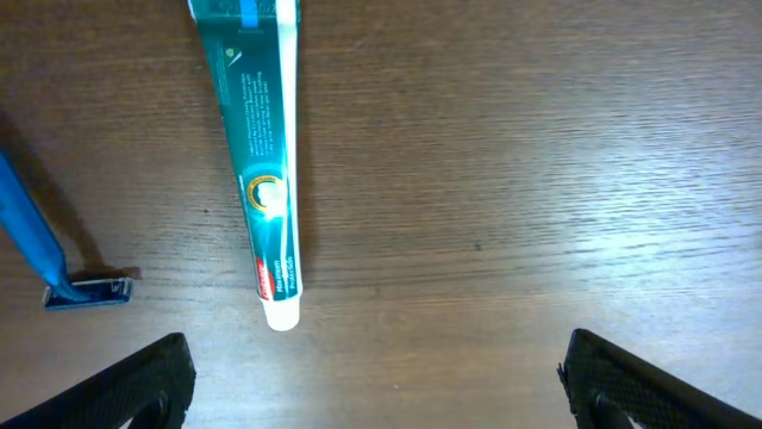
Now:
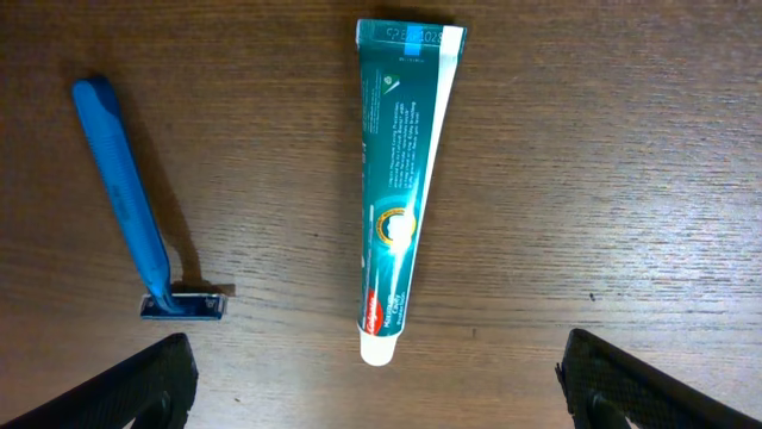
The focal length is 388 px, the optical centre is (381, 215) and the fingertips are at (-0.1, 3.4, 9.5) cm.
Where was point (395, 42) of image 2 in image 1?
[231, 15]
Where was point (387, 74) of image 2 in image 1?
[228, 47]
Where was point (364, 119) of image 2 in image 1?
[217, 92]
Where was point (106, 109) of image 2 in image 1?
out of view
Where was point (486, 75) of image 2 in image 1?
[331, 42]
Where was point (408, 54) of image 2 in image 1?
[247, 26]
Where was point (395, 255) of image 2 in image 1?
[273, 221]
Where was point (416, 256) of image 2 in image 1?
[298, 221]
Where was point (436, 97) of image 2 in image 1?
[280, 65]
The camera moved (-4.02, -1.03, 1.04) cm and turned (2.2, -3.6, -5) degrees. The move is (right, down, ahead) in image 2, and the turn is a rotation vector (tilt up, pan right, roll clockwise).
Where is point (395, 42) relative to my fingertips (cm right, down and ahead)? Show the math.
Match in image 1: (231, 15)
Lens distortion: small
Without the rotation = (231, 15) rotated by (-2.2, 3.6, 5) degrees = (277, 27)
Disparity in x = 277 - 395 = -118 px
Pixels from centre = 277 - 381 = -104 px
Depth = (focal length * move right - pixels from centre * move ahead) / disparity = (388 * (-4.02) - (-104) * 1.04) / (-118) = (-1559.76 - (-108.16)) / (-118) = -1451.6 / (-118) = 12.3 cm
Right of the camera = (x - centre x) * depth / focal length = (395 - 381) * 12.3 / 388 = 0.4 cm
Down from the camera = (y - centre y) * depth / focal length = (42 - 215) * 12.3 / 388 = -5.5 cm
Offset = (right, down, depth) - fingertips = (0.4, -5.5, 12.3) - (-0.1, 3.4, 9.5) = (0.5, -8.9, 2.8) cm
Would the fingertips close on that exact spot? no
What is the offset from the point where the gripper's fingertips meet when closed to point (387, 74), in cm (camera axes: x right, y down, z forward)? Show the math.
Match in image 1: (228, 47)
Lens distortion: small
Without the rotation = (228, 47) rotated by (-2.2, 3.6, 5) degrees = (272, 57)
Disparity in x = 272 - 387 = -115 px
Pixels from centre = 272 - 381 = -109 px
Depth = (focal length * move right - pixels from centre * move ahead) / disparity = (388 * (-4.02) - (-109) * 1.04) / (-115) = (-1559.76 - (-113.36)) / (-115) = -1446.4 / (-115) = 12.6 cm
Right of the camera = (x - centre x) * depth / focal length = (387 - 381) * 12.6 / 388 = 0.2 cm
Down from the camera = (y - centre y) * depth / focal length = (74 - 215) * 12.6 / 388 = -4.6 cm
Offset = (right, down, depth) - fingertips = (0.2, -4.6, 12.6) - (-0.1, 3.4, 9.5) = (0.3, -8.0, 3.1) cm
Would the fingertips close on that exact spot? no
